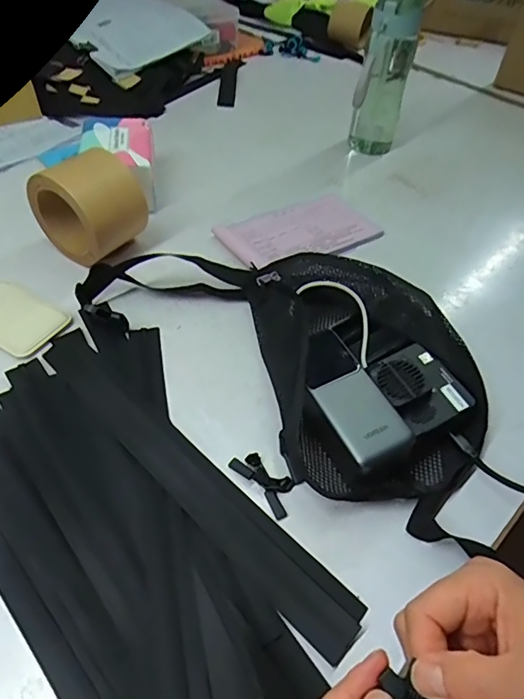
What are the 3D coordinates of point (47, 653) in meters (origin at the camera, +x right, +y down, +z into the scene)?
(-0.135, 0.192, 0.308)

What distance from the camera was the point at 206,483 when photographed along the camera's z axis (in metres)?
0.386

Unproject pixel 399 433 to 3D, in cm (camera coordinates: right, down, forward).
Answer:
(10.4, 6.4, 37.0)

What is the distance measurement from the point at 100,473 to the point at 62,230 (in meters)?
0.287

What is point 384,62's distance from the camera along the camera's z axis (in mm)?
661

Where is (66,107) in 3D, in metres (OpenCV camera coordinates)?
(-0.318, -0.393, 0.792)

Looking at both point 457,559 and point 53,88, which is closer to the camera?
point 457,559

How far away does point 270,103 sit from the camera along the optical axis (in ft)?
3.227

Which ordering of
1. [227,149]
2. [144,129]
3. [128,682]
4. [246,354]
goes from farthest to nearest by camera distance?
[227,149] → [144,129] → [246,354] → [128,682]

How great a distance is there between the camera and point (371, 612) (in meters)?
0.337

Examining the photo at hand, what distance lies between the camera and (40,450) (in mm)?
391

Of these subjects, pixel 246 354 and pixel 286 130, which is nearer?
pixel 246 354

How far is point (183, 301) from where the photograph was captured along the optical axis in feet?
1.724

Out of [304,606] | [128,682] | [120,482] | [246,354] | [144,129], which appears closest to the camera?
[128,682]

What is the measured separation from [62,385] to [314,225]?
1.157 feet

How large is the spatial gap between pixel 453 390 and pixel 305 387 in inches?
4.99

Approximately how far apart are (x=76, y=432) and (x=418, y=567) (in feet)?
0.941

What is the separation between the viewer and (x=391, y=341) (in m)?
0.463

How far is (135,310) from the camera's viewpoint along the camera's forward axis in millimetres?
509

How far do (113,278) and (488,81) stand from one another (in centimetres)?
87.7

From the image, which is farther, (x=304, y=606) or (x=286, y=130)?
(x=286, y=130)

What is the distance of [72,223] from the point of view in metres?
0.511

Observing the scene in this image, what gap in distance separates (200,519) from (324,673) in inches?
5.10
